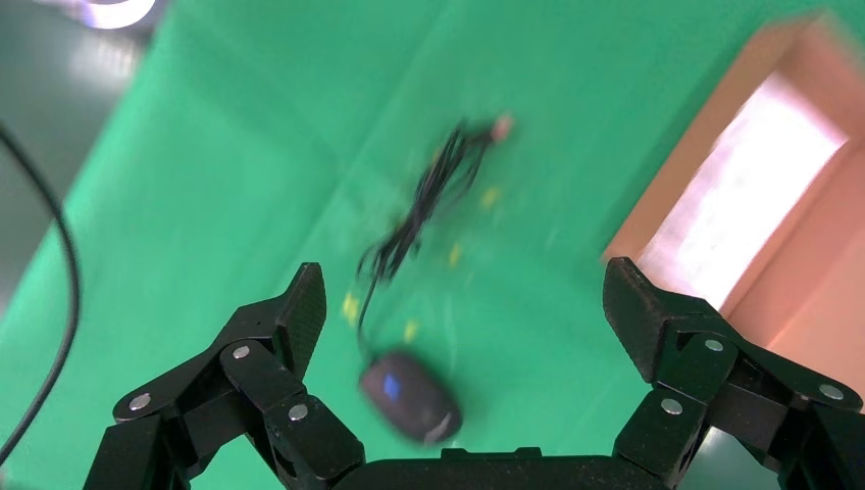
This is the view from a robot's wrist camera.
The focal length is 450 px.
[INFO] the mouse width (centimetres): 5.6
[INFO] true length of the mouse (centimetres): 9.6
